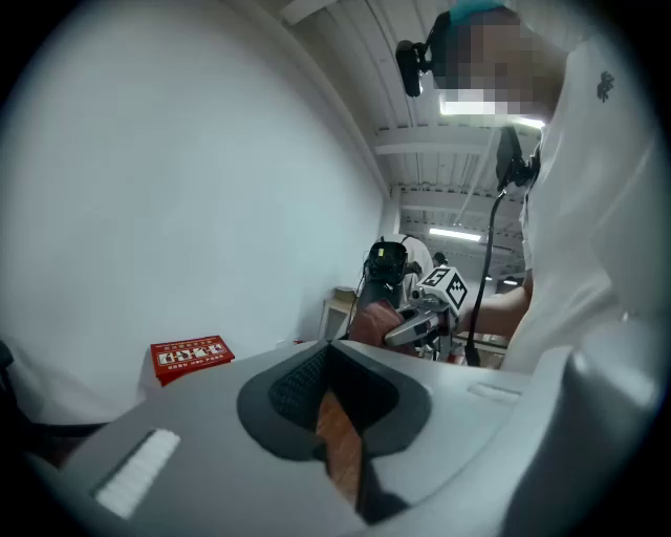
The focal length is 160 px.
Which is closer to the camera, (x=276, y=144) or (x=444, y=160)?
(x=276, y=144)

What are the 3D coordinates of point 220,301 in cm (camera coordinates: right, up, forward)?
(-55.3, -16.6, 65.3)

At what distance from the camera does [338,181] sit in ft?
4.38

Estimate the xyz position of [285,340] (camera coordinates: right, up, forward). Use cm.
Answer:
(-37.1, -54.3, 107.7)

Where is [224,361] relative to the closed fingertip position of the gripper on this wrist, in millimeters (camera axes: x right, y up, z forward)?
(-447, -320, 385)

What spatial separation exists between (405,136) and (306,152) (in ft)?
4.51

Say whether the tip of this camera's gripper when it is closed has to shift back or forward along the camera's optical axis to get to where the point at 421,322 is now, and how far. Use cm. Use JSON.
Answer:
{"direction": "forward", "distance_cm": 10.8}

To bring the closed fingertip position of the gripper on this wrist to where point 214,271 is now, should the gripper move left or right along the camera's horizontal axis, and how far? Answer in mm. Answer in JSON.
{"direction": "left", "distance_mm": 558}

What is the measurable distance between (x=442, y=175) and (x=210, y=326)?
3265mm

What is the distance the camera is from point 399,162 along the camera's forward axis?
82.49 inches

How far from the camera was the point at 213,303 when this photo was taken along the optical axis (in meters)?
0.62

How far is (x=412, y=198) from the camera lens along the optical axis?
9.144 feet

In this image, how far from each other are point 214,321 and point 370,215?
2.10 metres

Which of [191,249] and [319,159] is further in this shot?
[319,159]

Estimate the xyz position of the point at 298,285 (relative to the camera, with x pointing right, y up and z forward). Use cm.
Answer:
(-27.2, -13.6, 111.4)

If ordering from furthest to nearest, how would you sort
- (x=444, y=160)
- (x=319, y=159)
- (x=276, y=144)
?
(x=444, y=160) → (x=319, y=159) → (x=276, y=144)

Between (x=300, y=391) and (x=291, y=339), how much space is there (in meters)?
1.21

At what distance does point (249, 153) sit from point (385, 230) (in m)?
2.37

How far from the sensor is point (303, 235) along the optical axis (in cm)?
108.3

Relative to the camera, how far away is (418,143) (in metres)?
1.41

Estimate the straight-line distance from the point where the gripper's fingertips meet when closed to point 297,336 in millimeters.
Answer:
1224

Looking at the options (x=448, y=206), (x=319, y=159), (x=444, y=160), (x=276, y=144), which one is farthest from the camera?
(x=448, y=206)

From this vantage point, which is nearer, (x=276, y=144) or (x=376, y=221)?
(x=276, y=144)

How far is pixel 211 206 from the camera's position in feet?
1.83

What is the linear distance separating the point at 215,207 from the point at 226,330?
604 millimetres

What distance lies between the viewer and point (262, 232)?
31.74 inches

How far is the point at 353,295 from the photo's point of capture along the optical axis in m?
1.50
